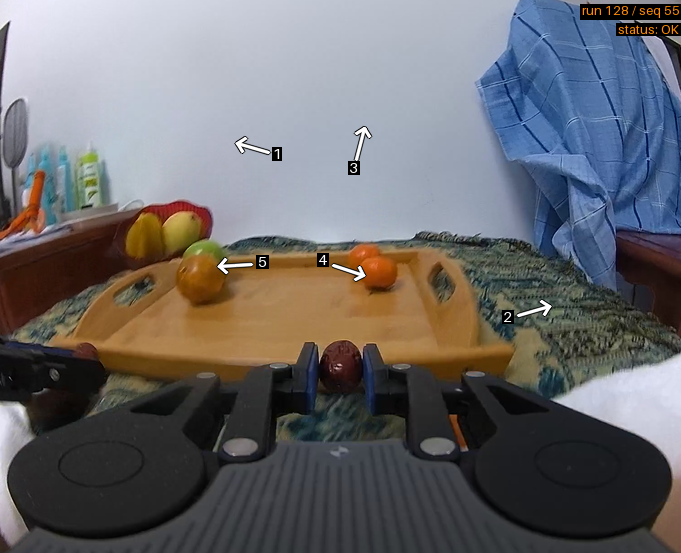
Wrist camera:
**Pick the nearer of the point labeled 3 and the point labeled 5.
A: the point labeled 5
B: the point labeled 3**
A

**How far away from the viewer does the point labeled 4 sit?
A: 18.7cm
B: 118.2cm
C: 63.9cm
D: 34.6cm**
D

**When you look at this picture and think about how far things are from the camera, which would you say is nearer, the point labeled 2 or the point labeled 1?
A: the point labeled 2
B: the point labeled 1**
A

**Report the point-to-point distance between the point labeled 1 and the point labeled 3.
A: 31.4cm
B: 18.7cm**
A

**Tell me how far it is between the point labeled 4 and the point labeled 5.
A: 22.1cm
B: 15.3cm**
B

